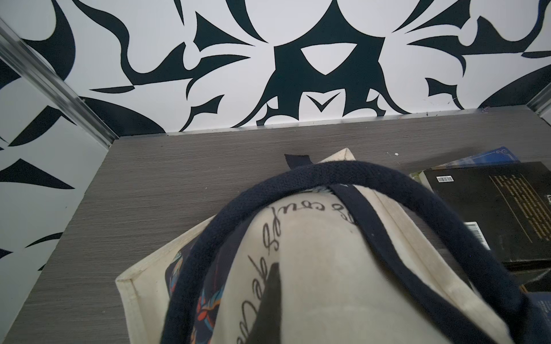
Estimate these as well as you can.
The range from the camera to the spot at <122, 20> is 35 cm.
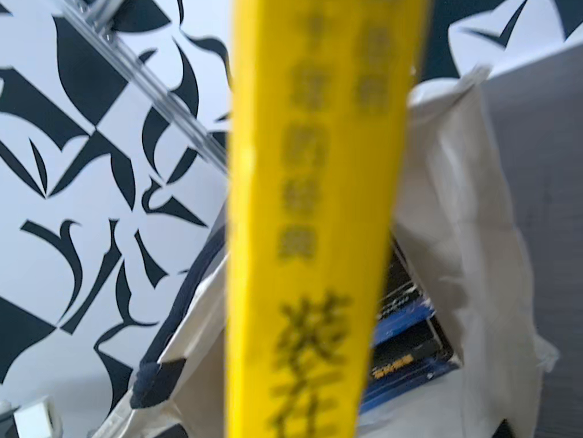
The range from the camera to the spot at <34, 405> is 28 cm.
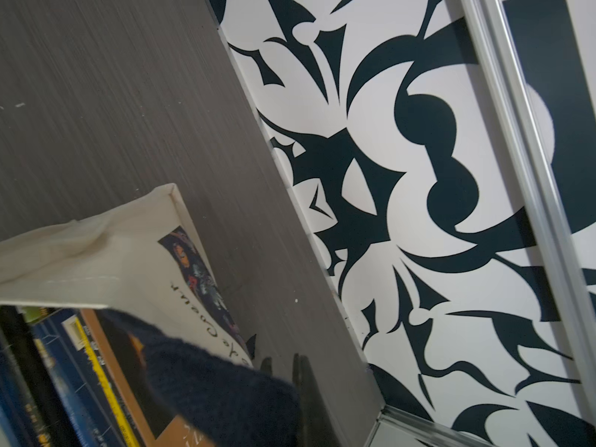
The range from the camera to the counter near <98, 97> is 37 cm.
